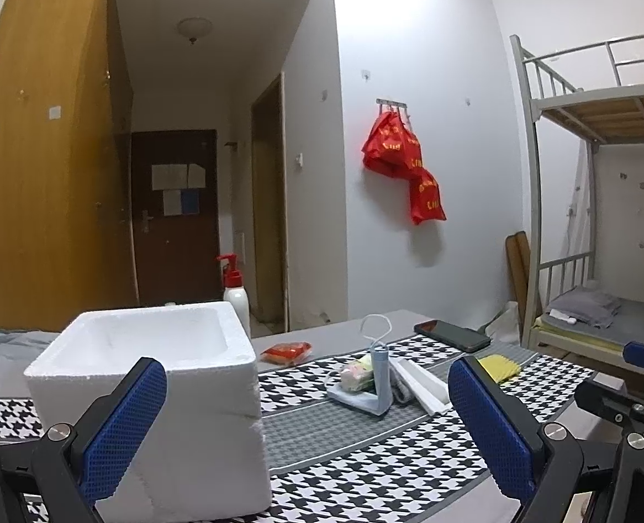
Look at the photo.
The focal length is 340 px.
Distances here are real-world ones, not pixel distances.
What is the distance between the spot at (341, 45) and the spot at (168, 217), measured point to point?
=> Straight line: 9.5 ft.
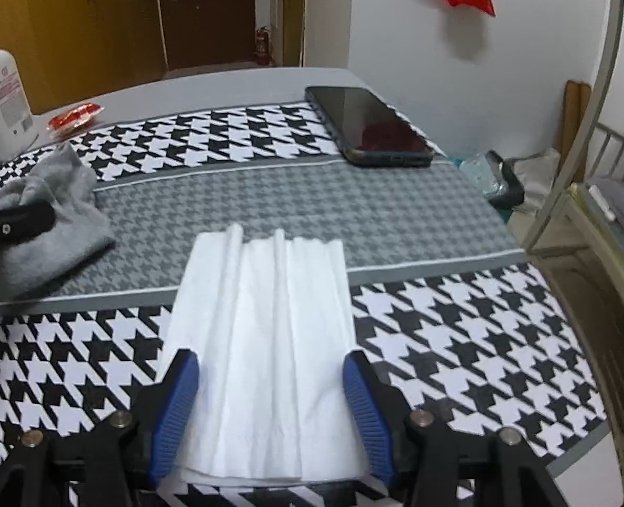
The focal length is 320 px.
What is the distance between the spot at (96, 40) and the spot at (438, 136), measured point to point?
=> Straight line: 6.5 ft.
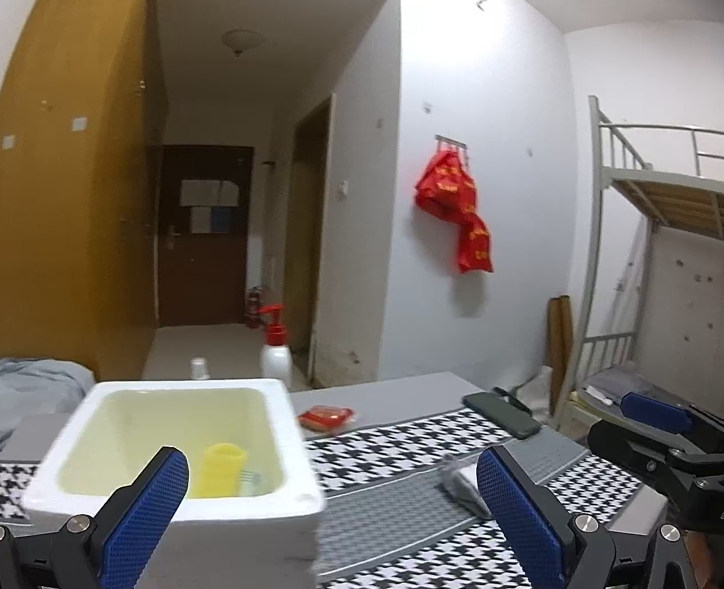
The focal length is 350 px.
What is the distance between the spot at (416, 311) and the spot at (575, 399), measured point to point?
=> Straight line: 2.9 ft.
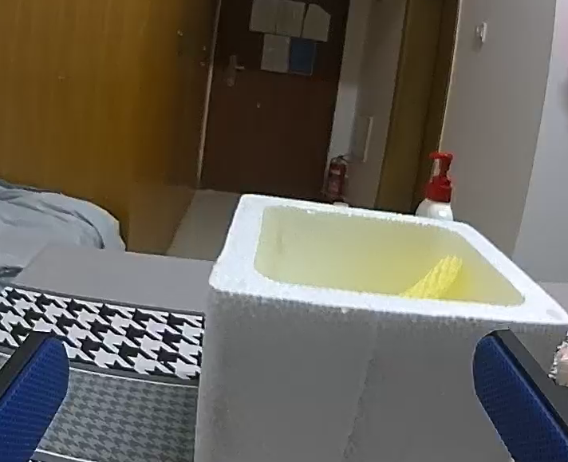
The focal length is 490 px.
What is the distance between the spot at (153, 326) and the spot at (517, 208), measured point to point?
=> Straight line: 4.6 ft.
